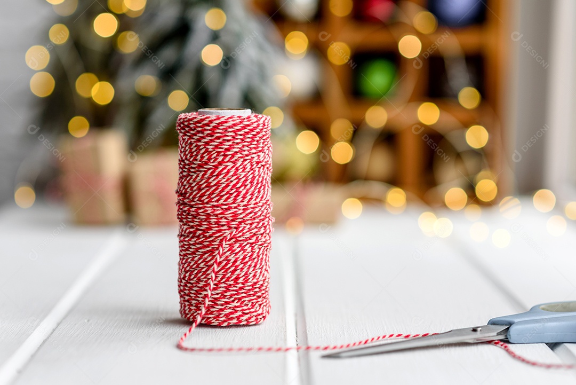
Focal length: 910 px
Can you estimate how wide the wrapped gift box at (95, 176) actually is? Use a full sentence.
=> The width across the wrapped gift box at (95, 176) works out to 5.8 cm.
Check the length of the wrapped gift box at (95, 176). Use a full sentence.
=> Physically, the wrapped gift box at (95, 176) is about 8.6 cm in length.
how long is the scissors blade actually, not in the image
Use a full sentence.
=> The overall length of the scissors blade works out to 10.4 cm.
What distance separates the cardboard spool core from the camera? Use a full sentence.
=> The cardboard spool core is at a depth of 52.9 cm.
